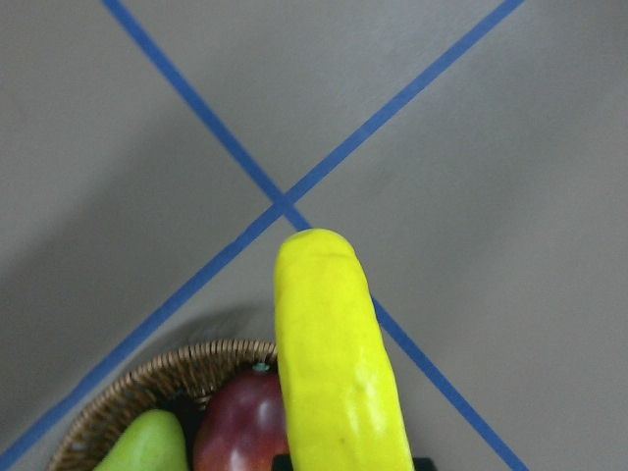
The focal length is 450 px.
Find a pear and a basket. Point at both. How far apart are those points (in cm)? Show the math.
Pear: pixel (151, 445), depth ~ 27.4 cm
Basket: pixel (192, 370), depth ~ 29.8 cm
Gap in the image plane ~ 4.3 cm
Depth gap = 29.8 - 27.4 = 2.4 cm
Distance = sqrt(gap in the image plane**2 + depth gap**2) = sqrt(4.3**2 + 2.4**2) = 4.9 cm
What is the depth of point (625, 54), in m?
0.402
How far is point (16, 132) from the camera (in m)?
0.318
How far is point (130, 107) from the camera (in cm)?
33.1
